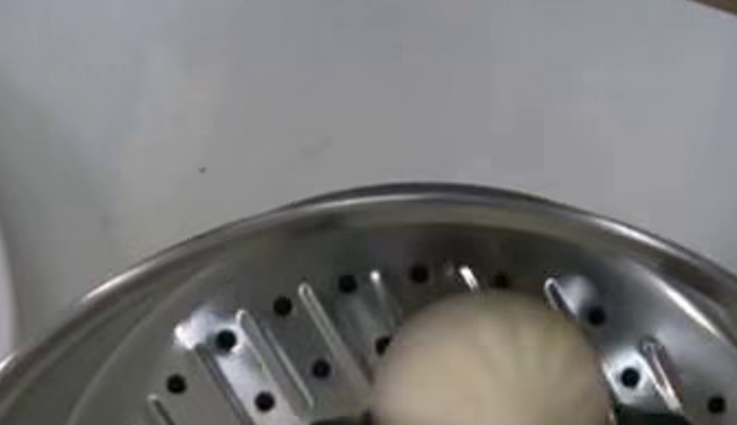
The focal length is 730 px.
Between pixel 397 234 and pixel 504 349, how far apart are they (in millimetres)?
52

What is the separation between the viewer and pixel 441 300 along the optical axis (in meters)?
0.247

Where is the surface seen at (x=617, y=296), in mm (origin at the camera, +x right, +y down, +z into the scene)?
(85, 28, 236)

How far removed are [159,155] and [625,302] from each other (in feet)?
0.868

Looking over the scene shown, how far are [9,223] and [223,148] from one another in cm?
11.9

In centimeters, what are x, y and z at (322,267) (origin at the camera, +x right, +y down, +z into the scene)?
(-1.4, 1.9, 24.7)

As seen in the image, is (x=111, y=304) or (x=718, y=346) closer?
(x=111, y=304)

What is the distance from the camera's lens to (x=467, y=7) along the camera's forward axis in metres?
0.385

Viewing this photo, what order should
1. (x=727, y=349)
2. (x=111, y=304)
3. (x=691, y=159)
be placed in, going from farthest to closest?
(x=691, y=159) → (x=727, y=349) → (x=111, y=304)

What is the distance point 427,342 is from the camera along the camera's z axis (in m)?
0.242

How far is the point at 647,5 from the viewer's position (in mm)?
371

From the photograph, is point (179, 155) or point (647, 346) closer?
point (647, 346)

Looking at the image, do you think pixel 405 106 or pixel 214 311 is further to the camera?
pixel 405 106

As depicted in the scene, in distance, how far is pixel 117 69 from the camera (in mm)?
404

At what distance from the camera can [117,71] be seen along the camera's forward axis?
1.327 ft

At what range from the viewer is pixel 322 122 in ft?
1.297

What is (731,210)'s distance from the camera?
37.2 centimetres

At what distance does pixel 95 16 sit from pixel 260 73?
0.088 meters

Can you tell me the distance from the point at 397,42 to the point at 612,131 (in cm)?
12.3

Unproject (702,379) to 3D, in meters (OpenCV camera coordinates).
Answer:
(0.118, 0.059, 0.238)

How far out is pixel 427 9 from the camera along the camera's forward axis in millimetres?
387

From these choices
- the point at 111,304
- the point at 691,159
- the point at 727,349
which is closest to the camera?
the point at 111,304

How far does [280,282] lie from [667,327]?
13.2 centimetres
